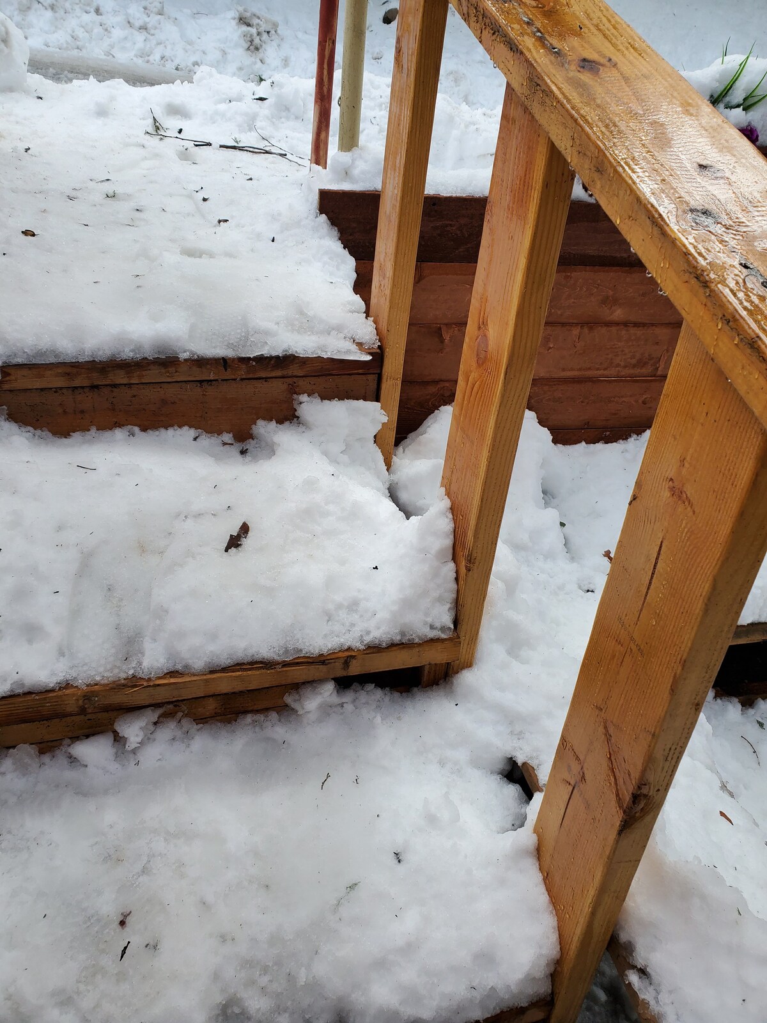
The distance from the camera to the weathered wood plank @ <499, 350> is 1.29 m.
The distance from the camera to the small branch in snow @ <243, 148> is 2.32 m.
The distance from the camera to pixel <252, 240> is 1.87 m.
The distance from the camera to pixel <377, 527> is 1.49 m.
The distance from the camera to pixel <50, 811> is 1.31 m.
